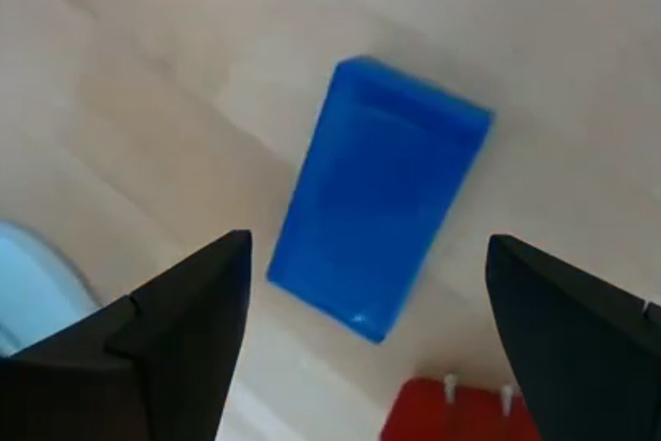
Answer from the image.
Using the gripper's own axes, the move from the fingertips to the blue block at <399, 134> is 1 cm right, 2 cm up and 1 cm forward.
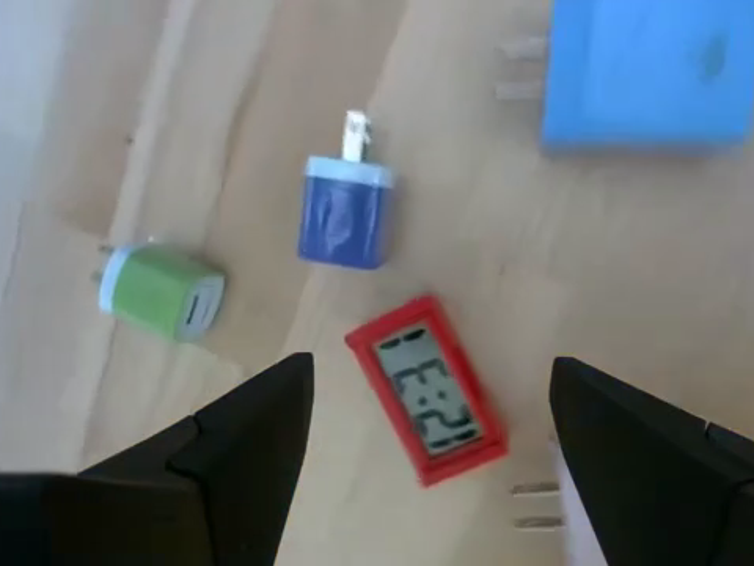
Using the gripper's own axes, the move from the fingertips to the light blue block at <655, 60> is 7 cm right, 7 cm up and 6 cm forward.
